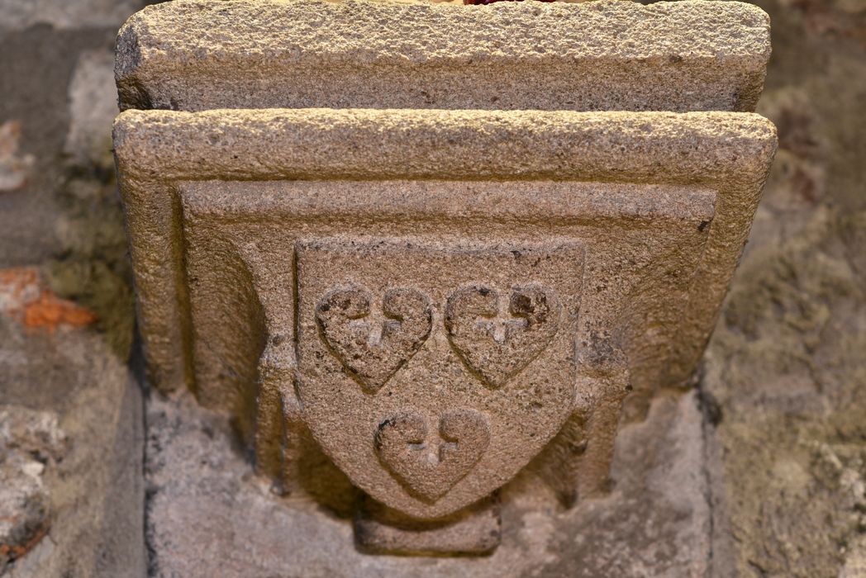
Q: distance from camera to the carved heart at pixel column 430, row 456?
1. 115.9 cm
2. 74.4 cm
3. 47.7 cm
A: 1
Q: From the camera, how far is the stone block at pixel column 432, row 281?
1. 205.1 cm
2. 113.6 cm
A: 2
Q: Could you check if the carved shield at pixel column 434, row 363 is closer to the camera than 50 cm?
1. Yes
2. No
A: 2
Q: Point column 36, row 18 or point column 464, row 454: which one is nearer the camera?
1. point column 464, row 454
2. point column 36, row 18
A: 1
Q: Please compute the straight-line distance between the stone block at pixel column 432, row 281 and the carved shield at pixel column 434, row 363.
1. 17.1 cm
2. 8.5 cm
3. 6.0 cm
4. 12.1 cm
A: 3
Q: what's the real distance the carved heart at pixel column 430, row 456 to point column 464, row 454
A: 2.5 cm.
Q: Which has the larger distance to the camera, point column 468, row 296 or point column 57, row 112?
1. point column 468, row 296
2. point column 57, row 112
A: 2
